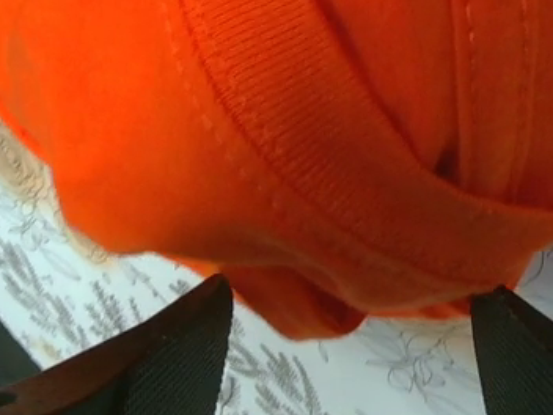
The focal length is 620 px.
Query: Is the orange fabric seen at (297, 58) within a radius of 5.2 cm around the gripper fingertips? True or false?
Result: false
